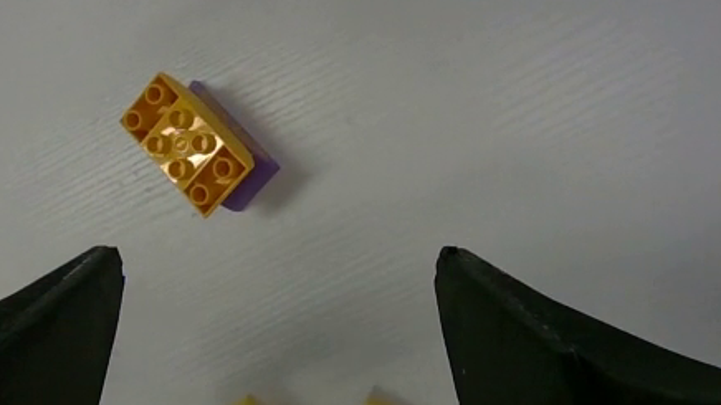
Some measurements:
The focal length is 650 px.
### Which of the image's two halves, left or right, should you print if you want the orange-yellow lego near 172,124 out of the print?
right

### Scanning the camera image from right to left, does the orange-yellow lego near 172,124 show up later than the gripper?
yes

